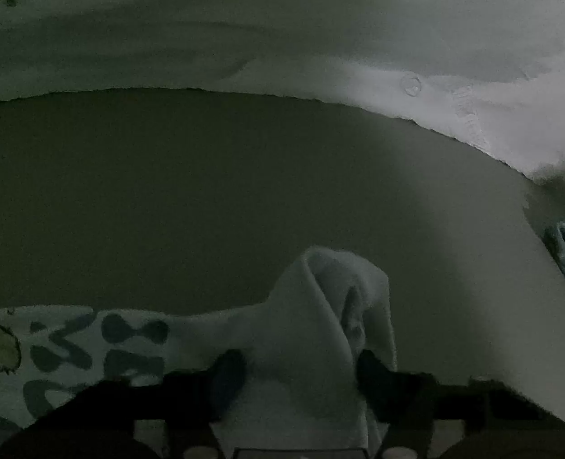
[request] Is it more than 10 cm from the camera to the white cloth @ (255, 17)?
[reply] Yes
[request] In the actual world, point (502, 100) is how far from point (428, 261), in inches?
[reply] 12.3 in
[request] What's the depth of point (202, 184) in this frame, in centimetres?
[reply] 23.3 cm
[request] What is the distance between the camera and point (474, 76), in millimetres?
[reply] 352 mm
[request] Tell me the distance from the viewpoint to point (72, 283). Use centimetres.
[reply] 16.4 cm
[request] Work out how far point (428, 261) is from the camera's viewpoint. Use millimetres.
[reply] 251 mm
